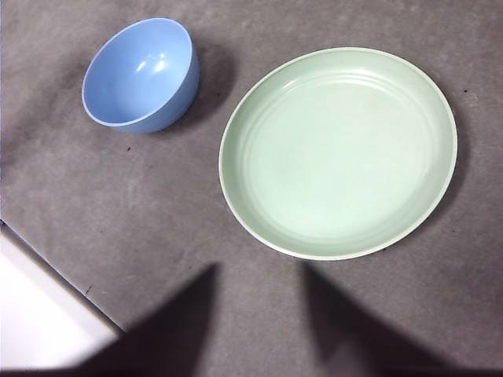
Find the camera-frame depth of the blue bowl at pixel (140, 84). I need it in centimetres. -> Maybe 42.5 cm.
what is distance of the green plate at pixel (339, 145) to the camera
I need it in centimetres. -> Looks like 32.2 cm.
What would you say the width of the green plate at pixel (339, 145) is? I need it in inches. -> I'd put it at 7.8 in.
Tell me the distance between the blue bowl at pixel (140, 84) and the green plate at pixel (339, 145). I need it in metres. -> About 0.253 m, straight-line.
